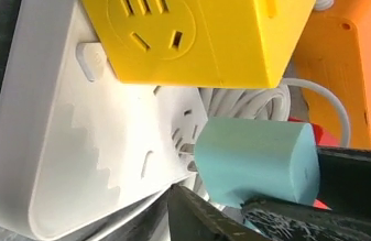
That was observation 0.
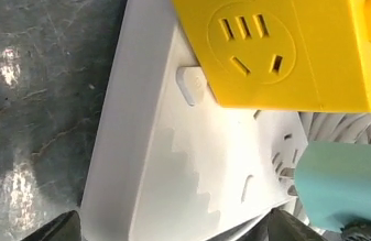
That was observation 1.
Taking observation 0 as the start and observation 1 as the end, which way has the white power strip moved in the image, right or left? right
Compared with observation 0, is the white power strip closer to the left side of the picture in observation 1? no
